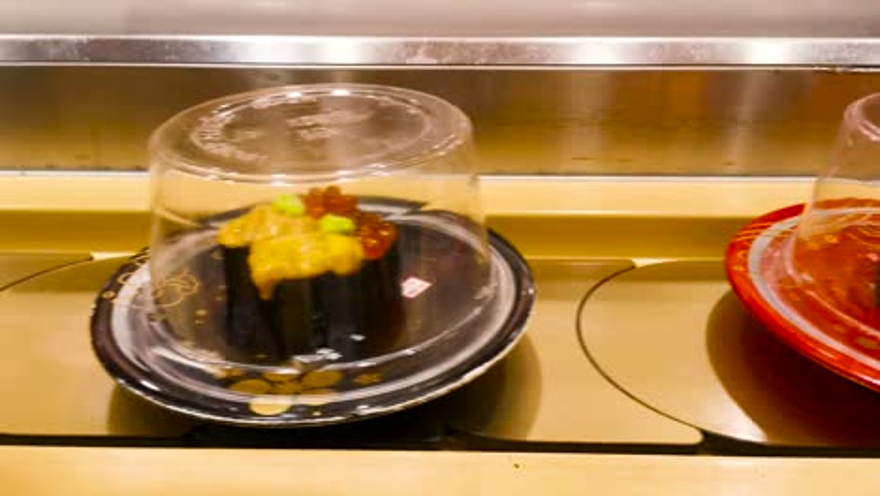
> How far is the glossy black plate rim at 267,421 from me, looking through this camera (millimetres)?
Maybe 457 millimetres.
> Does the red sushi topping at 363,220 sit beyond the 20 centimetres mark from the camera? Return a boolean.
True
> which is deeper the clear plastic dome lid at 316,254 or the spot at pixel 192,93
The spot at pixel 192,93 is deeper.
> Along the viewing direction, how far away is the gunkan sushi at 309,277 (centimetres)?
It's about 49.9 centimetres away.
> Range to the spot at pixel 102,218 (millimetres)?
It's roughly 591 millimetres from the lens.
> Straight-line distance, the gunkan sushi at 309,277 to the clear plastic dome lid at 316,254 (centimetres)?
My estimate is 0.9 centimetres.
